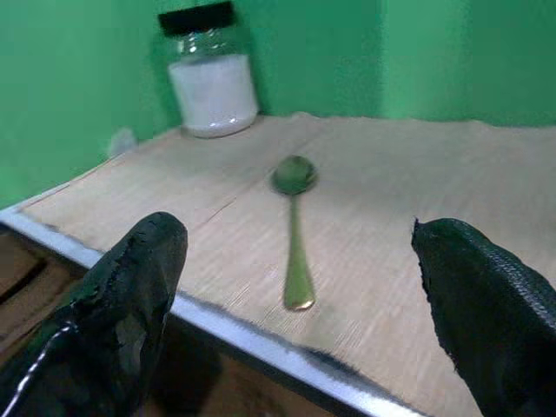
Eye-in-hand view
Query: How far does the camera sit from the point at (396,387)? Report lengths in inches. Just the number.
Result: 6.7
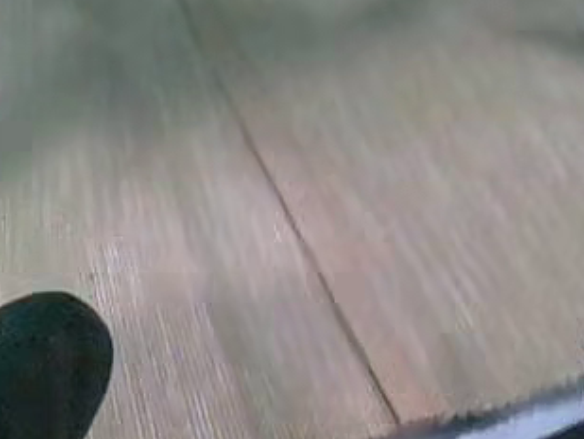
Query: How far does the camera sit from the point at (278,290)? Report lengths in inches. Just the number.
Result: 8.4
